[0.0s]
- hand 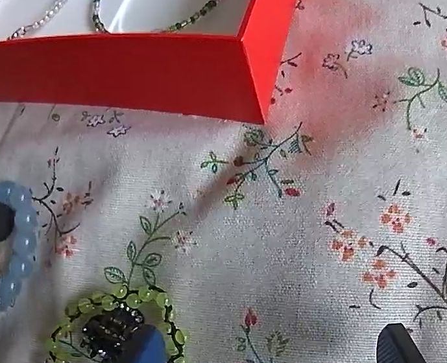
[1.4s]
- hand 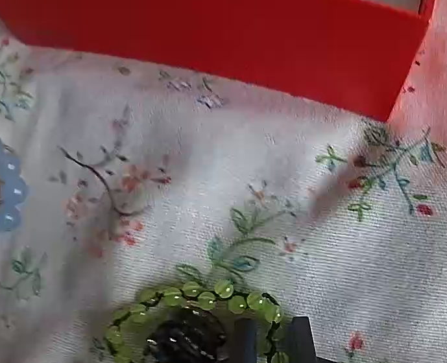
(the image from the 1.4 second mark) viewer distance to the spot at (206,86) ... 149 mm
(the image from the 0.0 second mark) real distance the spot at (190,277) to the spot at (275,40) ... 98 mm
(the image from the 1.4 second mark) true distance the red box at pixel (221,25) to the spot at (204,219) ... 64 mm
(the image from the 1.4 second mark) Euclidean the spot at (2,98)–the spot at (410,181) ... 181 mm
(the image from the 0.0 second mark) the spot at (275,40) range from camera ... 152 mm
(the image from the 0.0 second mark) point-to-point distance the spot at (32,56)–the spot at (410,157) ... 154 mm
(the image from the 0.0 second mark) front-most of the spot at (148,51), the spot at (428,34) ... the spot at (148,51)
